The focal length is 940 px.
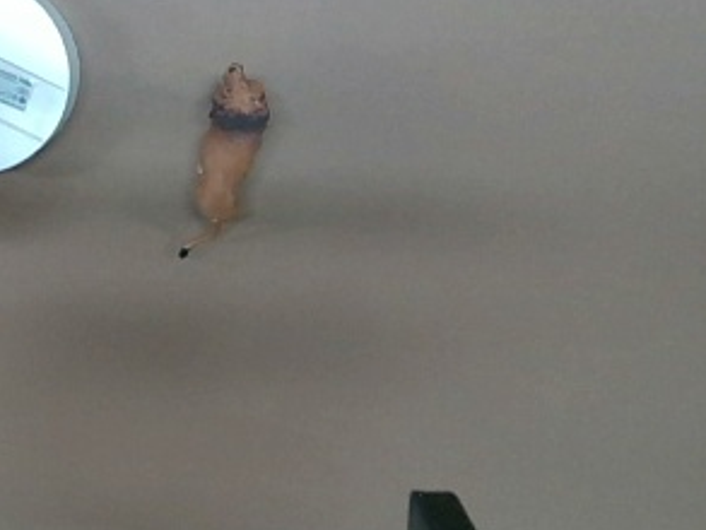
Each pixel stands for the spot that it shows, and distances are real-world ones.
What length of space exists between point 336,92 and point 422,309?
0.15m

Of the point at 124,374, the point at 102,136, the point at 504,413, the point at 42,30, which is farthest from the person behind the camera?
the point at 504,413

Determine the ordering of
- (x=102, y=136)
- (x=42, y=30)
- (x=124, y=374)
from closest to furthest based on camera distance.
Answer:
(x=42, y=30)
(x=102, y=136)
(x=124, y=374)

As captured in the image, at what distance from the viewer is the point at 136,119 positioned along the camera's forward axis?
1.819 ft

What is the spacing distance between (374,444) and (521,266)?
0.489ft

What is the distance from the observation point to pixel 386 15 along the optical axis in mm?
557

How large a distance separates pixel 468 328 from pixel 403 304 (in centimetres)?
4.5

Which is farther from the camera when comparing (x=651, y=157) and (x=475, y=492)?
(x=475, y=492)

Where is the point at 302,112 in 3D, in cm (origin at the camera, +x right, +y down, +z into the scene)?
(-3.1, -9.3, 56.6)

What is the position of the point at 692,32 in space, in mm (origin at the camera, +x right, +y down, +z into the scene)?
(201, -140, 584)

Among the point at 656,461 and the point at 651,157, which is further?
the point at 656,461

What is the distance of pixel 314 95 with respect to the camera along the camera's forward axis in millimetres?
565

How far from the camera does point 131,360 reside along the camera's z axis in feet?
1.96

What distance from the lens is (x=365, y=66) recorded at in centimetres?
56.4

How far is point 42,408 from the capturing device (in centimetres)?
59.9

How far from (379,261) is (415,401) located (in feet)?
0.32

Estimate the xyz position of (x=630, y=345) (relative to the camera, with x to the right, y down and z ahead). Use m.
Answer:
(0.172, 0.049, 0.636)

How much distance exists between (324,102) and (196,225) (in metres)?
0.11

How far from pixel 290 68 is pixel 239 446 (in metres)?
0.25

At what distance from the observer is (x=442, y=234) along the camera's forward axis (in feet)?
1.97

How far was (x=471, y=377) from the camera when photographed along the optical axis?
24.76 inches

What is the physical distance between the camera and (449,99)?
576 mm
